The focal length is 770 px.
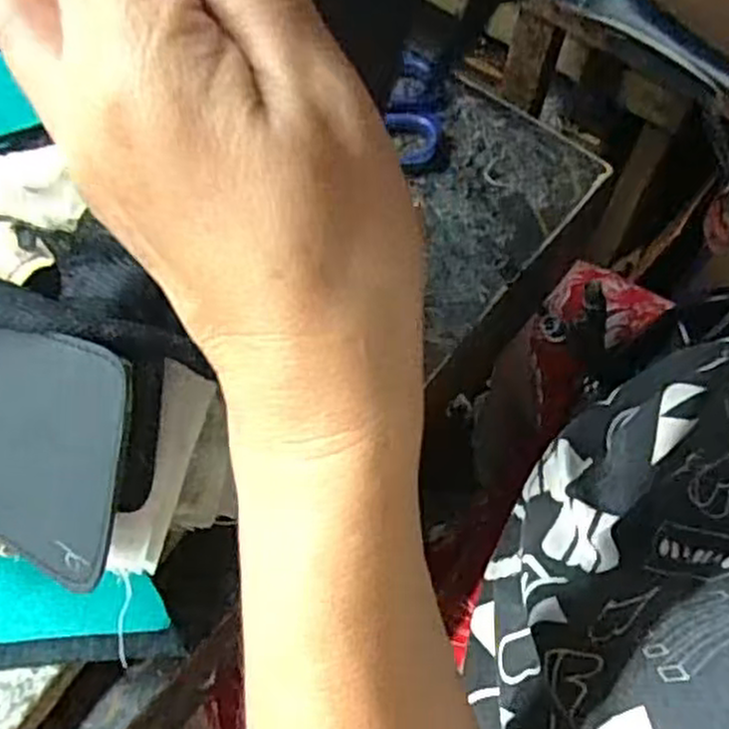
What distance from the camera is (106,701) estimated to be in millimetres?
300

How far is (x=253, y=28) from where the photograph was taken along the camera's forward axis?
0.15 meters

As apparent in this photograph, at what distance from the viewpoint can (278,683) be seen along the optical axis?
18.5 centimetres

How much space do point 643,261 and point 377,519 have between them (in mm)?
996

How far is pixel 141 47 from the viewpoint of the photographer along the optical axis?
0.14 metres

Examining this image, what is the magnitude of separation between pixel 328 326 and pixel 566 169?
311 mm

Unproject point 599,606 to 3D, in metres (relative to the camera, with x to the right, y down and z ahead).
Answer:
(0.090, 0.093, 0.289)

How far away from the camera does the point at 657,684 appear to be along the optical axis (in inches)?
8.36

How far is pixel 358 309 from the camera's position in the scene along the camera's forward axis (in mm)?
157

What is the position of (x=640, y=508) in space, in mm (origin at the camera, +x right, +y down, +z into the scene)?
(117, 61, 320)

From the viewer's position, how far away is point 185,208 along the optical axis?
150 mm

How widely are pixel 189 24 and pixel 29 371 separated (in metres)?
0.14

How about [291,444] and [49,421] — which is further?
[49,421]

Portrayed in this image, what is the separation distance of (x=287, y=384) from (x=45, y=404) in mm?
117

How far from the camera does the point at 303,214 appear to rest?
0.484ft

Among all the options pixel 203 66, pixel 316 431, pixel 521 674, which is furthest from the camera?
pixel 521 674

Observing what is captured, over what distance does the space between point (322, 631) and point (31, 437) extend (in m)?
0.13

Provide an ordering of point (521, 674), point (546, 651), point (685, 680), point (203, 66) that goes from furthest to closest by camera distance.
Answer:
point (521, 674) → point (546, 651) → point (685, 680) → point (203, 66)

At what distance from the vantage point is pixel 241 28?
150 mm

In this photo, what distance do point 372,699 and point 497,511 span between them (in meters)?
0.36

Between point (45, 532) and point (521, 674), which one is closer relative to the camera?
point (45, 532)

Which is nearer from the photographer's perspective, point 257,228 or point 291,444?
point 257,228

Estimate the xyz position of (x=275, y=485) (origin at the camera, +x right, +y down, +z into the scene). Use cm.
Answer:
(-2.0, 2.8, 17.5)
